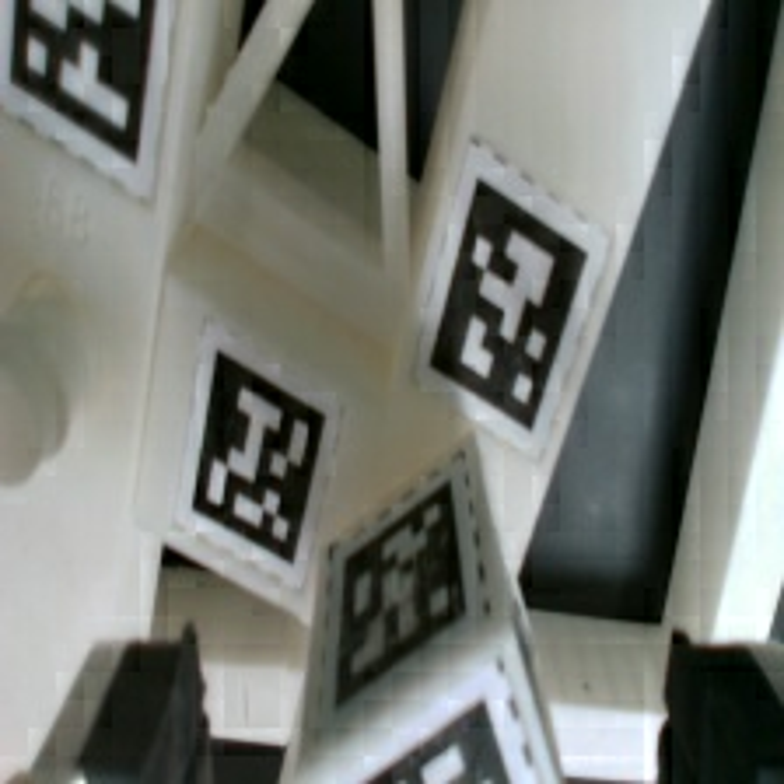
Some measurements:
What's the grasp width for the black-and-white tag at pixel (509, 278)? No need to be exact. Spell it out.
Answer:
twenty-seven millimetres
